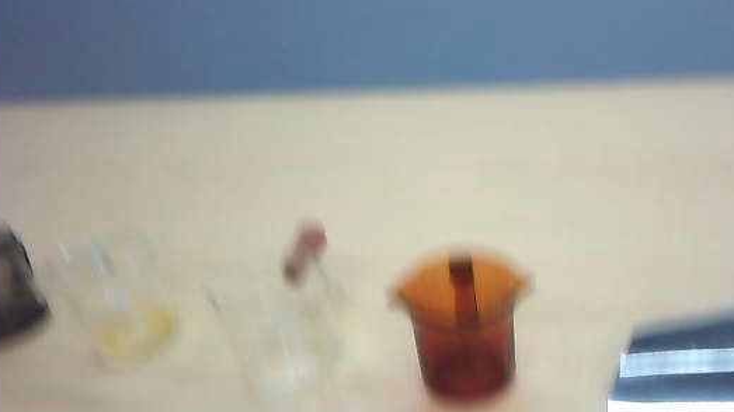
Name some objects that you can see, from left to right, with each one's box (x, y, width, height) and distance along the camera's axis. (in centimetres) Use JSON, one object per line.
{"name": "glass with yellow liquid", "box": [51, 234, 127, 135], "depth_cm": 44.5}
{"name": "clear glass beaker", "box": [205, 275, 136, 122], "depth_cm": 37.6}
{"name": "amber glass beaker", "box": [396, 252, 130, 147], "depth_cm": 32.2}

